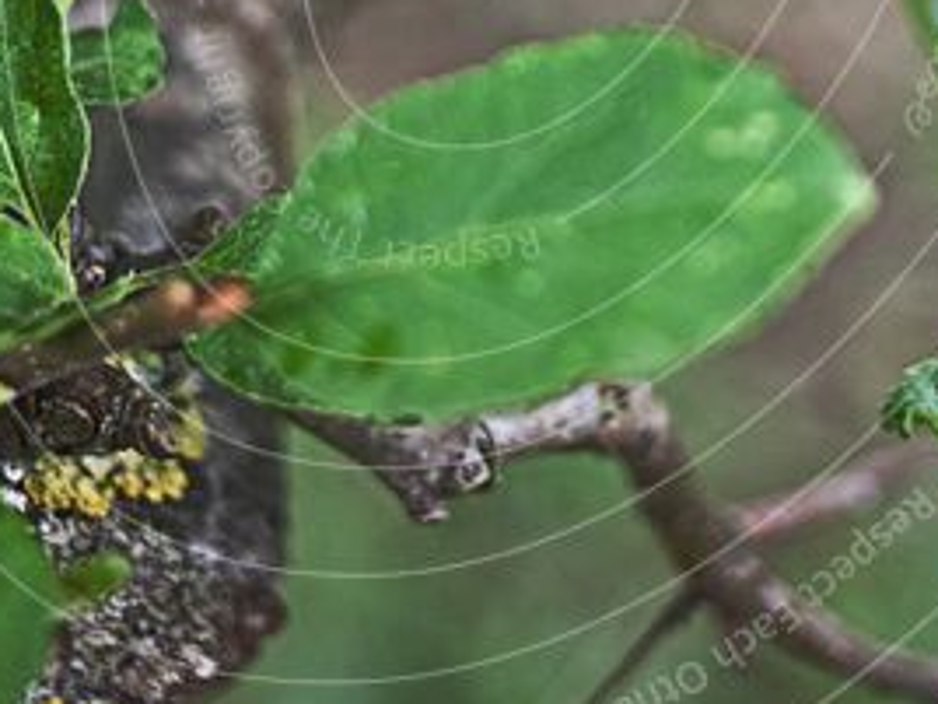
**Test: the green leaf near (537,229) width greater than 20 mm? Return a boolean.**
True

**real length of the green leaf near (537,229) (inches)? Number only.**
3

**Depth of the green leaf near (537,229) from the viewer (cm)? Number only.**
42

